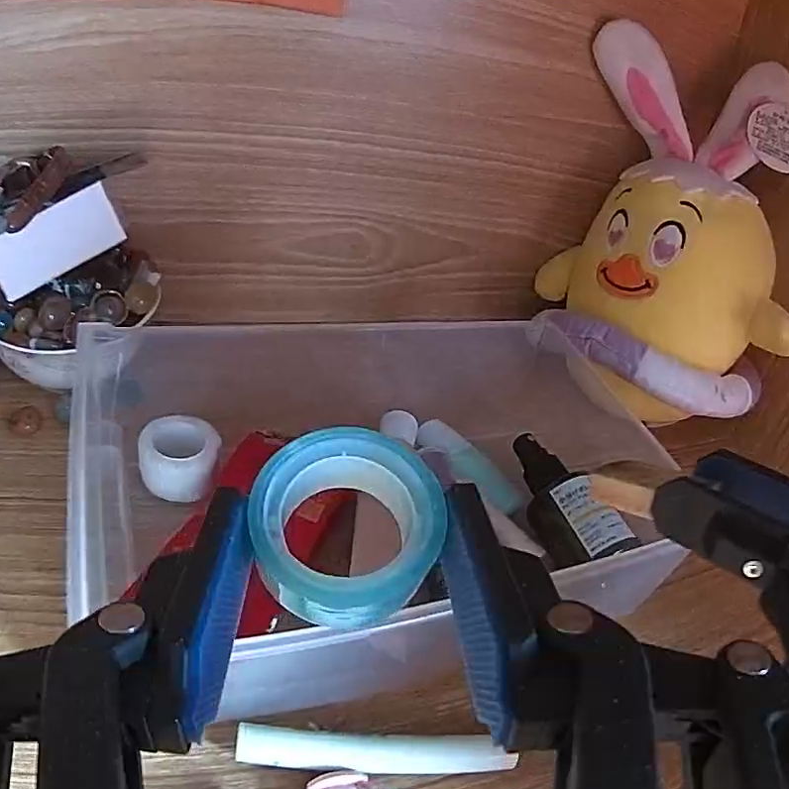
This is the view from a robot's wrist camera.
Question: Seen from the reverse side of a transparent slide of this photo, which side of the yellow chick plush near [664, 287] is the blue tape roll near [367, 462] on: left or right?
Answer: right

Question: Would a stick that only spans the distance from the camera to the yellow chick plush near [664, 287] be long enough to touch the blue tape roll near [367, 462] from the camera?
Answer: yes

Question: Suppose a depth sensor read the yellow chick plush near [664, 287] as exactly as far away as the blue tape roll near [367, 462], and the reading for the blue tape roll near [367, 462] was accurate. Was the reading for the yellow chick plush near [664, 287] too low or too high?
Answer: too low

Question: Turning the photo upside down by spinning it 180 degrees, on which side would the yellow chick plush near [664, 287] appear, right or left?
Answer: left

